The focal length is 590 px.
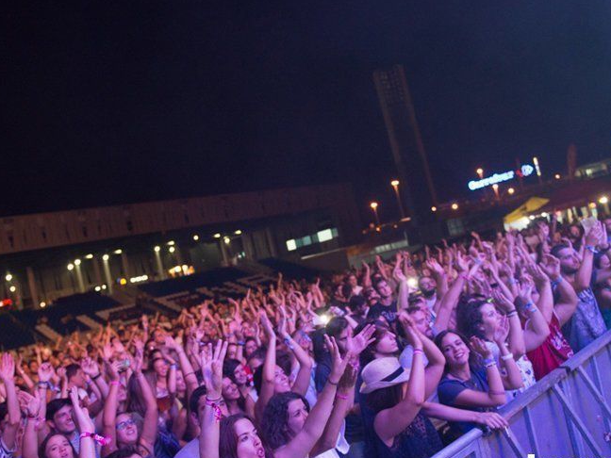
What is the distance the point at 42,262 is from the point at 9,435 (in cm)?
3856

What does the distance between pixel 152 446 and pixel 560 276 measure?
3664mm

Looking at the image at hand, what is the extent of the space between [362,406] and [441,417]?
475 millimetres

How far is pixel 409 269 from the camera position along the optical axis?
12.1 meters

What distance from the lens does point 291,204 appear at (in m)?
45.0

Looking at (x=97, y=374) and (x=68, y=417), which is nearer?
(x=68, y=417)

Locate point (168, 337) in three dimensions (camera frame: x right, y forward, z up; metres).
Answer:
(-1.31, 5.50, -1.04)

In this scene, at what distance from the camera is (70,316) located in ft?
105

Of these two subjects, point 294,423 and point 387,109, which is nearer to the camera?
point 294,423

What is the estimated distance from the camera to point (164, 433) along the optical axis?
4.56 metres

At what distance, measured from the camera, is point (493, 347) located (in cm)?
400

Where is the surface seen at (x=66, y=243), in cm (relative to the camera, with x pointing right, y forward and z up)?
(-1455, 3490, -89)

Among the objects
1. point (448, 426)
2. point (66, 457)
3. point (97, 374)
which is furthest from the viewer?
point (97, 374)

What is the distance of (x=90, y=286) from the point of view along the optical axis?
44.3m

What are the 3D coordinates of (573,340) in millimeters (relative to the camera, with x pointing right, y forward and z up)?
(2328, 5202, -974)

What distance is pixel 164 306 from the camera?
3475 cm

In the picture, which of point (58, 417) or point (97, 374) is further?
point (97, 374)

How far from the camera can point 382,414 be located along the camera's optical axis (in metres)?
3.30

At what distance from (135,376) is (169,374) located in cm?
94

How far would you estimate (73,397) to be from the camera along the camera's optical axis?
2826 mm

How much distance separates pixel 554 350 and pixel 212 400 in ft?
10.2

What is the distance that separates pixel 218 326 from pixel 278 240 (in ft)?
126

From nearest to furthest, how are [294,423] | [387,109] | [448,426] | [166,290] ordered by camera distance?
[294,423]
[448,426]
[166,290]
[387,109]
